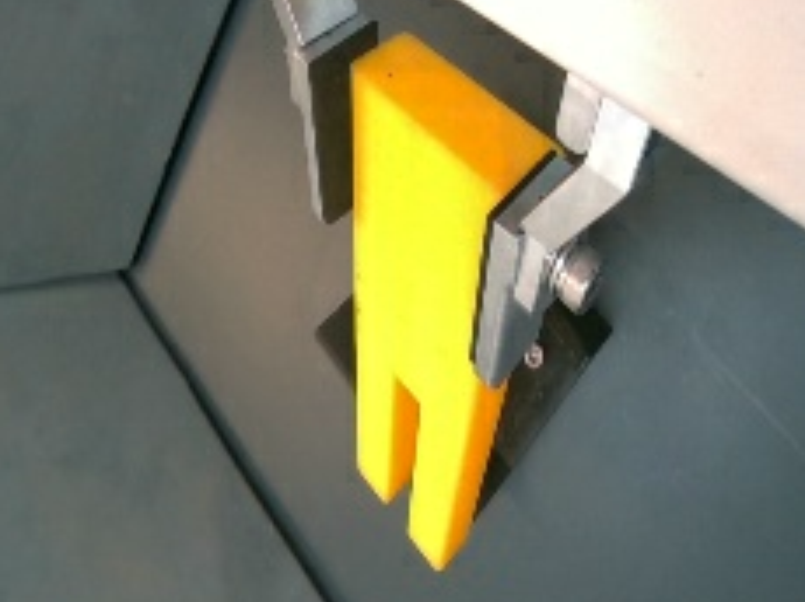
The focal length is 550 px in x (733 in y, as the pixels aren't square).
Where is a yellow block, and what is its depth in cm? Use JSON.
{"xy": [435, 152], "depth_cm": 12.4}
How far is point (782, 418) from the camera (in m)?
0.25
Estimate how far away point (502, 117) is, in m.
0.13
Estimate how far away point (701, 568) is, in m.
0.27
